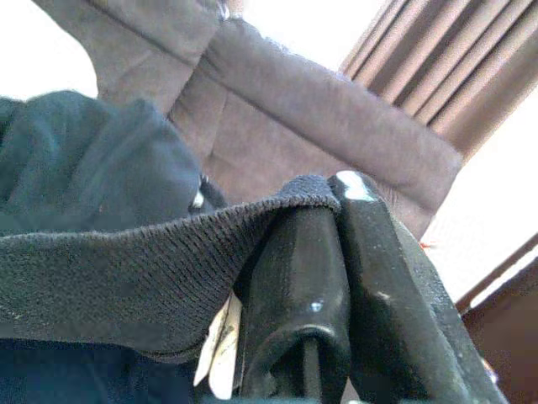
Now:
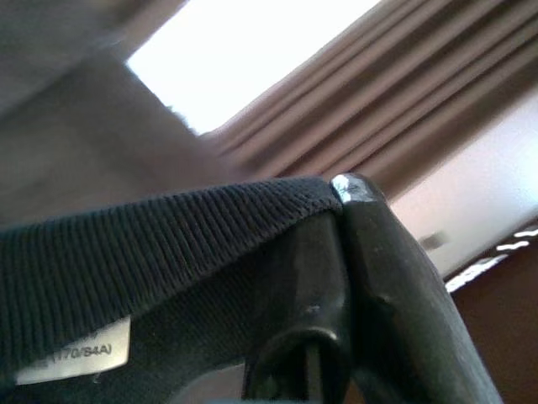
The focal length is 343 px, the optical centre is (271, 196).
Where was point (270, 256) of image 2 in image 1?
on the gripper
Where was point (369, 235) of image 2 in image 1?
on the gripper
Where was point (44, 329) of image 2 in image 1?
on the gripper
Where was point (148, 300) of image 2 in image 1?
on the gripper
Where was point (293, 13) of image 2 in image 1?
out of view
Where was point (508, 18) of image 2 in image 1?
out of view
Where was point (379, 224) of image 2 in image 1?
on the gripper
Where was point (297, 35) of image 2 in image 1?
out of view
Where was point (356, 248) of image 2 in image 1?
on the gripper
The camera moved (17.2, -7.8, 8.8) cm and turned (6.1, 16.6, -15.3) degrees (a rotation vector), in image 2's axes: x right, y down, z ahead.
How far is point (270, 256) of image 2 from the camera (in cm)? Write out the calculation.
Same point in image 1: it moves with the camera, so can't triangulate
Estimated depth ≈ 6.9 cm
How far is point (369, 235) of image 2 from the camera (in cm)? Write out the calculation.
Same point in image 1: it moves with the camera, so can't triangulate
Estimated depth ≈ 6.5 cm
